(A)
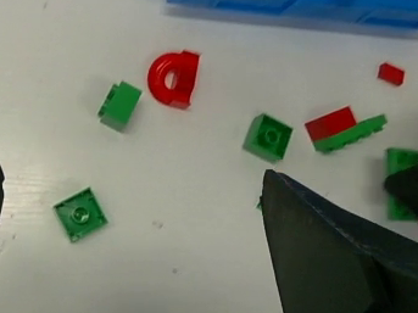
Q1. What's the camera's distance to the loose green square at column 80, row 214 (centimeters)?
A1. roughly 37.2 centimeters

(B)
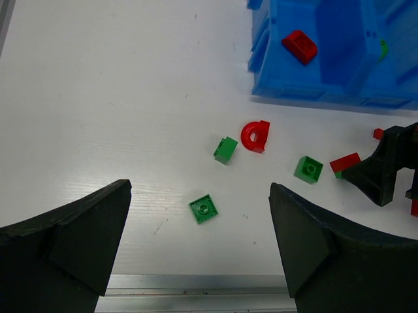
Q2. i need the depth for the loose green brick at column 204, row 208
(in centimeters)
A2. roughly 36.7 centimeters

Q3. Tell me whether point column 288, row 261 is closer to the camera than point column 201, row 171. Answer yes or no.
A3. yes

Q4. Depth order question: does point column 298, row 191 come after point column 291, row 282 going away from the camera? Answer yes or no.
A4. yes

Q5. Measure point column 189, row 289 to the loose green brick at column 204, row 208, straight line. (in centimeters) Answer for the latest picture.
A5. roughly 11.1 centimeters

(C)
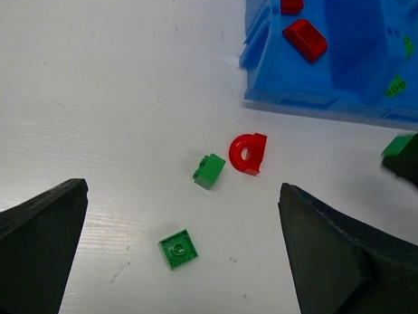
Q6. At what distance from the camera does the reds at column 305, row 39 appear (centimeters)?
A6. roughly 49.2 centimeters

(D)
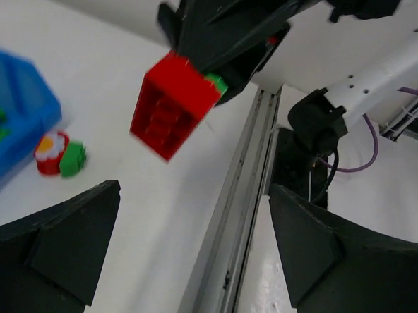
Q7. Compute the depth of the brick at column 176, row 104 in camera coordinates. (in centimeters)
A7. roughly 12.9 centimeters

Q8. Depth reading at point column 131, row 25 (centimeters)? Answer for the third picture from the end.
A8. roughly 43.3 centimeters

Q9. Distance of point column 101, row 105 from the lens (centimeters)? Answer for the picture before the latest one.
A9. roughly 41.5 centimeters

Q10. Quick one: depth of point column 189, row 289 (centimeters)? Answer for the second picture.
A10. roughly 35.1 centimeters

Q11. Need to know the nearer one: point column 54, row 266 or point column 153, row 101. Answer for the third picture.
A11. point column 54, row 266

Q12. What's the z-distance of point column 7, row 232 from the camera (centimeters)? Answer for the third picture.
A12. roughly 8.7 centimeters

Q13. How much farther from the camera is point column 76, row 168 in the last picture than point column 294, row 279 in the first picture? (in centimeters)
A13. 27.4 centimeters

